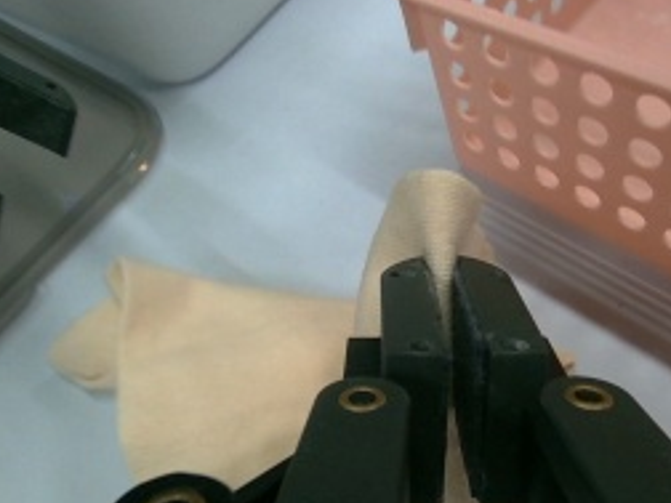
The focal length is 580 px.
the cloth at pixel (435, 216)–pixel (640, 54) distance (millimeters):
158
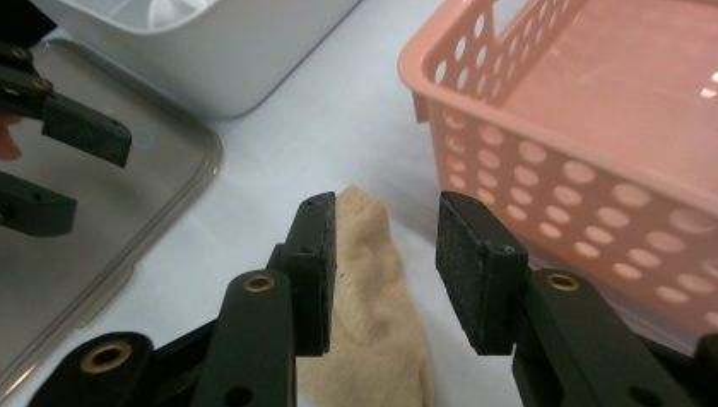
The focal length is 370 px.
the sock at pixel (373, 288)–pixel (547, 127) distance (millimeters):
128
